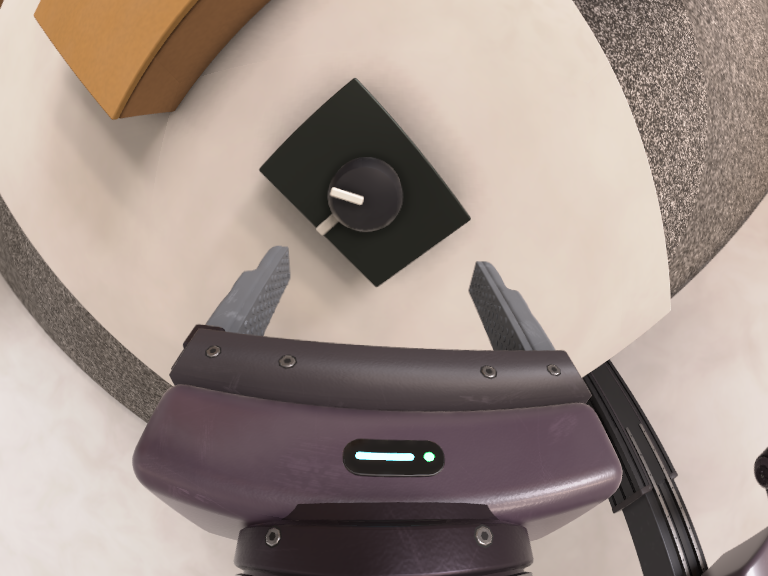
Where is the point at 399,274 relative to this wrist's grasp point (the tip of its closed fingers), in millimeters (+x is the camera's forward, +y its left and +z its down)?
(149, -17, -4)

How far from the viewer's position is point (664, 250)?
0.293m

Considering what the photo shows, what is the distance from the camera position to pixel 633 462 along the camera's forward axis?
17.64 inches

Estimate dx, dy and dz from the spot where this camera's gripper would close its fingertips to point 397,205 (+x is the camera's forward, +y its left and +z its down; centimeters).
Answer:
(3.7, -1.0, -4.6)

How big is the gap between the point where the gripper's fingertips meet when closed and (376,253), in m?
0.083

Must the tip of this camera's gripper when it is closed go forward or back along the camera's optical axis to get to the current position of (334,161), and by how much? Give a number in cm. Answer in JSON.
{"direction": "forward", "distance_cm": 4.1}

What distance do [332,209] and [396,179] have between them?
4.9 centimetres

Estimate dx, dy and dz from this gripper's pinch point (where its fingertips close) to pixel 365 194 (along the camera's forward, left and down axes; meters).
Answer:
(0.028, 0.011, -0.051)

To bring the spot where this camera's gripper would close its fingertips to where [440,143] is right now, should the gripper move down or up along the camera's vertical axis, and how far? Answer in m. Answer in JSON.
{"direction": "up", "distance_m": 0.116}

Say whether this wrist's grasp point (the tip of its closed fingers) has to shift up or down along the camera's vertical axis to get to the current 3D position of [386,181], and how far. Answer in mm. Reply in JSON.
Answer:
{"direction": "up", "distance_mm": 59}

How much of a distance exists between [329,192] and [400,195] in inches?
1.91

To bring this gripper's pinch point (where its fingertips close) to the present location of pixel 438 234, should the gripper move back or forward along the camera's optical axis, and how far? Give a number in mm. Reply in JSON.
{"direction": "forward", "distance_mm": 72}

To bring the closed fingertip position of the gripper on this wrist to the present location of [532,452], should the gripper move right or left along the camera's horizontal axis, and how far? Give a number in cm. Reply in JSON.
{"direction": "right", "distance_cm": 3.2}

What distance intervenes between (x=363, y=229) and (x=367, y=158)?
50 mm

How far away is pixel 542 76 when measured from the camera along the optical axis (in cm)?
20.2

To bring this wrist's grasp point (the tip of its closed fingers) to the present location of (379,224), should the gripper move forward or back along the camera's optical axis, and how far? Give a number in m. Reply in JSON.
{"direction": "forward", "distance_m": 0.043}

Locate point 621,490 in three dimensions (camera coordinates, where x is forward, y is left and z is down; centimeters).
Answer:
(43.7, -55.4, 47.2)

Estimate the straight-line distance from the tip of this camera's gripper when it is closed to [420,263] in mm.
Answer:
148

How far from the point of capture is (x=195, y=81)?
0.646 feet

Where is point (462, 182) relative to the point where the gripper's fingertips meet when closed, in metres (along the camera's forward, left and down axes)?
(0.098, -0.073, -0.087)
